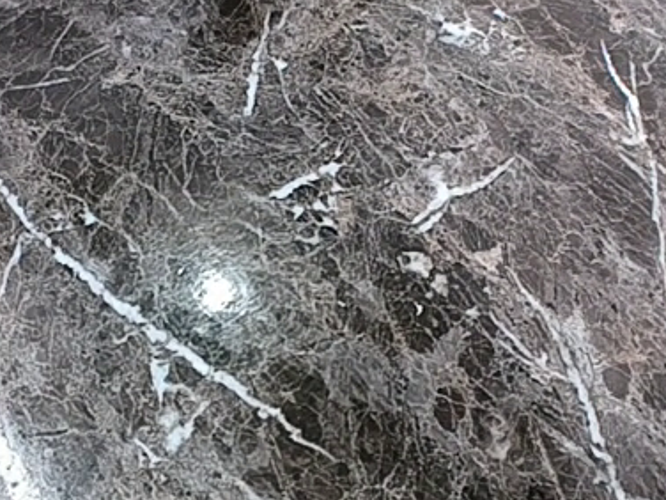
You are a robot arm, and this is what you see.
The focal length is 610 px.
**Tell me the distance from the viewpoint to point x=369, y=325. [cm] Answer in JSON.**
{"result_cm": 27.3}

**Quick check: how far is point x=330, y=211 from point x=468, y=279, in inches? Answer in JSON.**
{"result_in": 2.9}

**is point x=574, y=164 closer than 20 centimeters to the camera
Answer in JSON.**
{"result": false}

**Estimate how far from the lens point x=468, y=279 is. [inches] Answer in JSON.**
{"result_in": 11.1}

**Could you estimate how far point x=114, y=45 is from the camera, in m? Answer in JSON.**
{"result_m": 0.355}

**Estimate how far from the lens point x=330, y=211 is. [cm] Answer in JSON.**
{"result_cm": 29.9}

